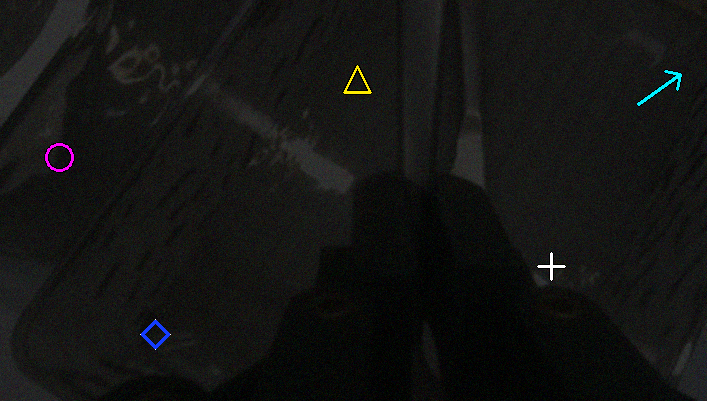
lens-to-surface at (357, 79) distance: 23.9 centimetres
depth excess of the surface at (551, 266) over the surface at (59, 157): 3.8 centimetres
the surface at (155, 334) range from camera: 21.8 centimetres
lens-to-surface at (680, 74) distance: 23.7 centimetres
